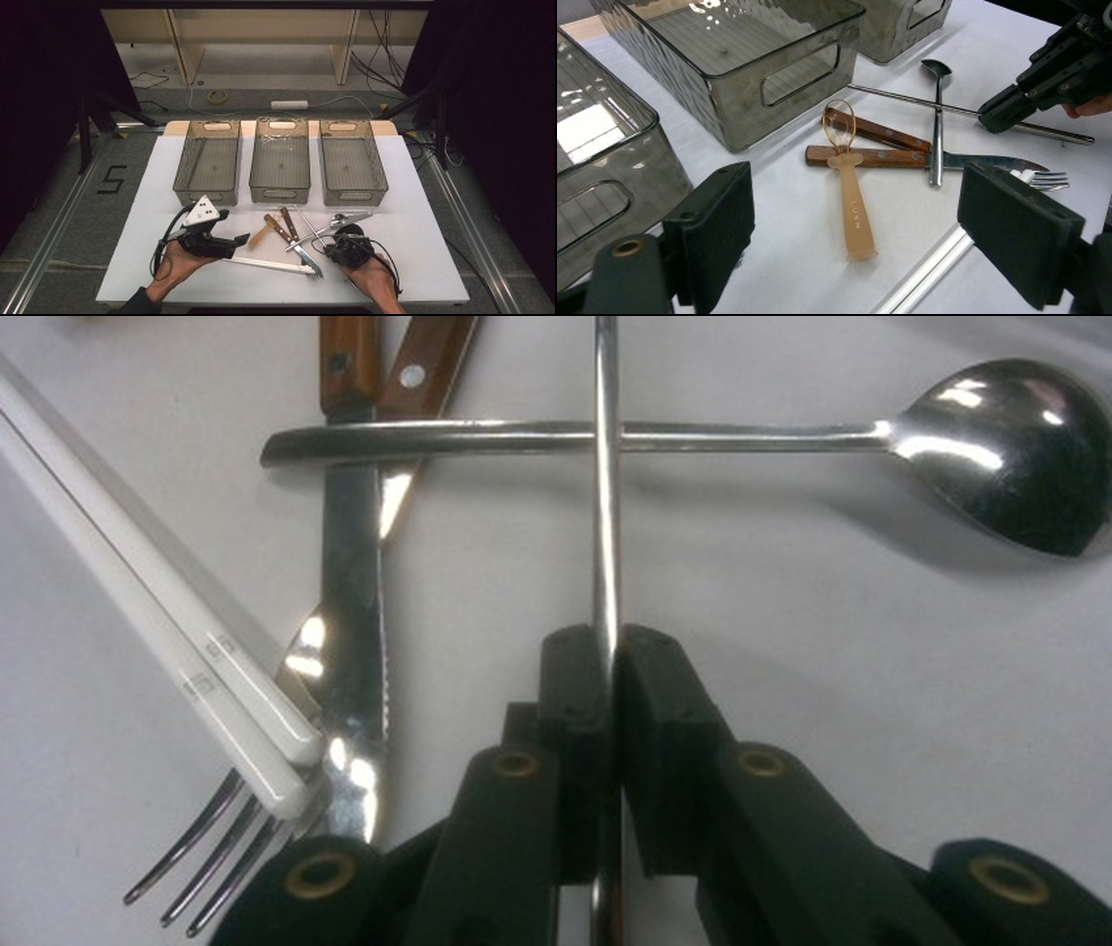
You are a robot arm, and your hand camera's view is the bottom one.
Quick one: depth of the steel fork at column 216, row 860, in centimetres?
11.5 centimetres
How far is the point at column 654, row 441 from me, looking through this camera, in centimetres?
9.5 centimetres
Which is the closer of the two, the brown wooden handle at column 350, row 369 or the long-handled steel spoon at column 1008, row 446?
The long-handled steel spoon
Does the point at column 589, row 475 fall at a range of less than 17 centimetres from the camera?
Yes
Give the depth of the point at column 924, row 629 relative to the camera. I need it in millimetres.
108 millimetres
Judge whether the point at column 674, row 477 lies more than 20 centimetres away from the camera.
No
